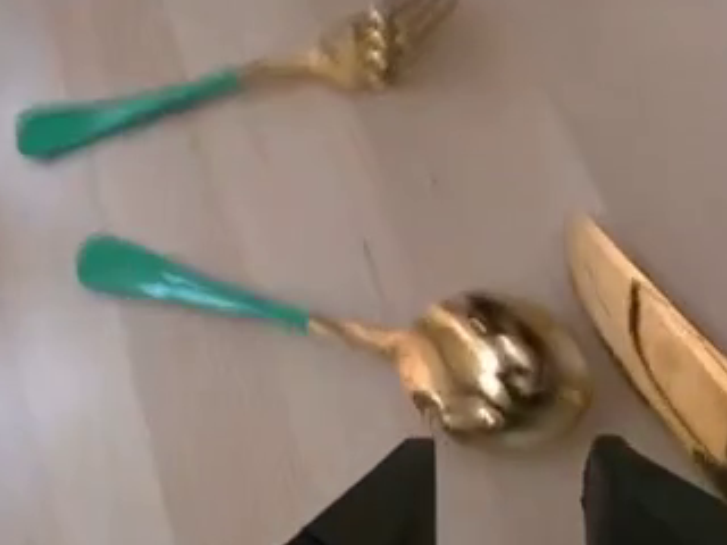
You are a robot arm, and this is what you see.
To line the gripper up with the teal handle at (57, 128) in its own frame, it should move 14.4 cm left and 3.8 cm up.
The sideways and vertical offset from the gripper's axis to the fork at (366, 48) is 3.4 cm left and 6.1 cm up.
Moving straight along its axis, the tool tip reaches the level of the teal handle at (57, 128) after 16.2 cm.
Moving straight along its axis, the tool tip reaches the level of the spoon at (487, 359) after 4.7 cm.
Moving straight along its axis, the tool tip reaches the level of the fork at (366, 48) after 11.7 cm.
